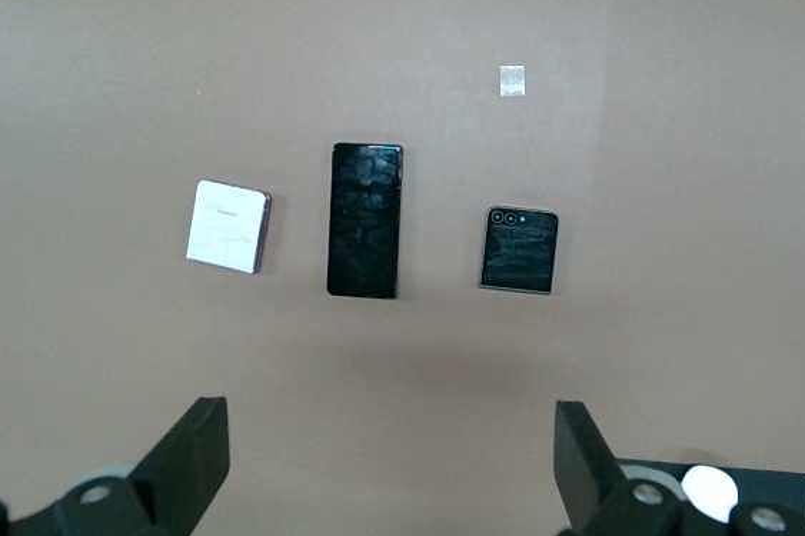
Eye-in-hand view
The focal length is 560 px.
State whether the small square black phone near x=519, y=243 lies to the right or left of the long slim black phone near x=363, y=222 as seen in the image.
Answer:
right
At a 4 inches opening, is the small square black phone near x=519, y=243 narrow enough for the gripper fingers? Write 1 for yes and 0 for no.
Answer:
1
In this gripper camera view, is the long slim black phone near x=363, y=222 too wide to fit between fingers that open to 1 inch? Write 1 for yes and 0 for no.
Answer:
1
